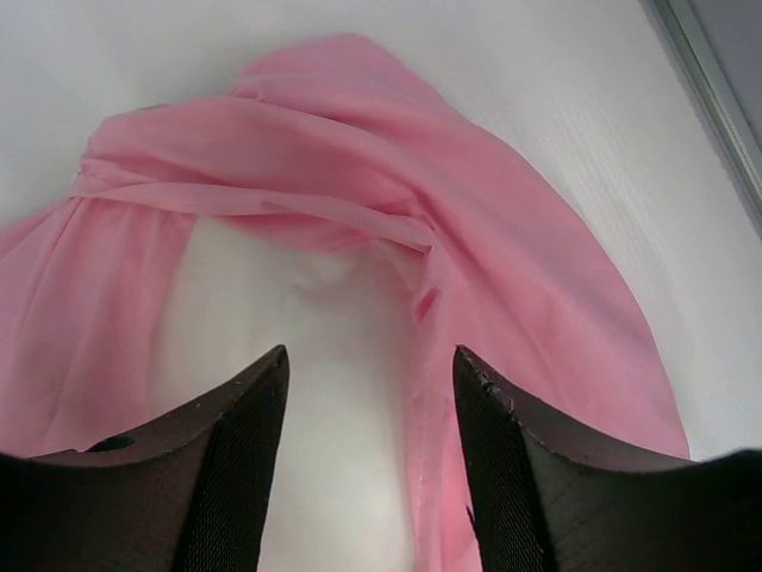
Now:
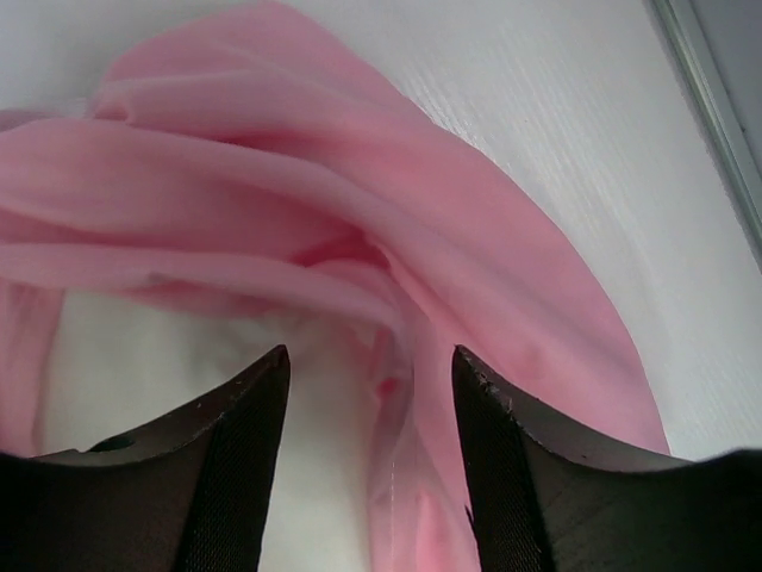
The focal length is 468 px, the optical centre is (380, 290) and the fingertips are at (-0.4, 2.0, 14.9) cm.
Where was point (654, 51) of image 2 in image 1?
[670, 82]
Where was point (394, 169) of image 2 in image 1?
[442, 152]
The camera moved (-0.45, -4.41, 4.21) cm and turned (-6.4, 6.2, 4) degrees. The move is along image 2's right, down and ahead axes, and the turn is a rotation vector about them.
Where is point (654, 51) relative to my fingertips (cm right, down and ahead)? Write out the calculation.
Same point in image 1: (670, 82)
Lens distortion: small
Corrected for the turn = (670, 82) rotated by (6.4, -6.2, -4) degrees = (602, 12)
Parallax in x = 602 - 654 = -52 px
Pixels from centre = 602 - 380 = 222 px
Depth = (focal length * move right - pixels from centre * move ahead) / parallax = (468 * (-0.45) - 222 * 4.21) / (-52) = (-210.6 - 934.62) / (-52) = -1145.22 / (-52) = 22.0 cm
Right of the camera: about 13.0 cm
Down from the camera: about -11.3 cm
Offset = (right, down, depth) - fingertips = (13.0, -11.3, 22.0) - (-0.4, 2.0, 14.9) = (13.4, -13.3, 7.1) cm
Would closing now pinch that exact spot? no
